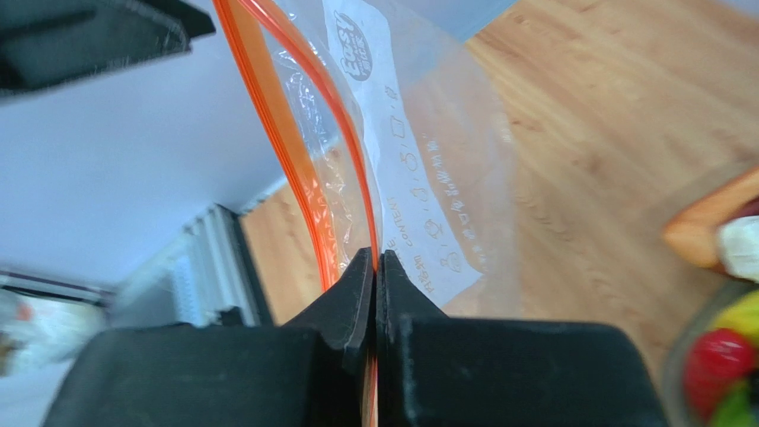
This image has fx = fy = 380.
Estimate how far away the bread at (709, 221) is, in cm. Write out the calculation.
True span ≈ 7.5 cm
Opposite edges: (687, 260), (737, 177)
Span in pixels = √((737 - 687)² + (260 - 177)²) = 97 px
Distance = focal length × true span / span in pixels = 380 × 7.5 / 97 = 29.4 cm
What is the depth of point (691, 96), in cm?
42.9
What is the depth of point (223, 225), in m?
0.687
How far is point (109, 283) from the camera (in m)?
0.743
